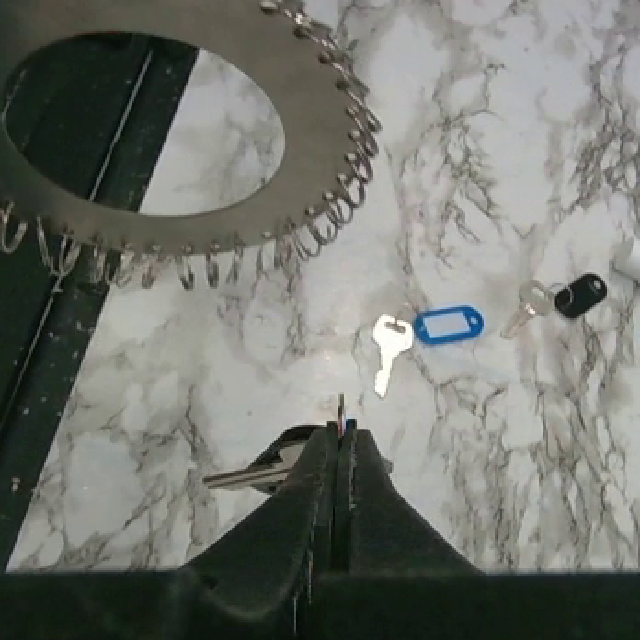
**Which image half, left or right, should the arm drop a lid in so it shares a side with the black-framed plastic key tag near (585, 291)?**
Right

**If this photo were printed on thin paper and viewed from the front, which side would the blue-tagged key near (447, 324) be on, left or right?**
Right

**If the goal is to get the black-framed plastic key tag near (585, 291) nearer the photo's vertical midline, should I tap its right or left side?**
Right

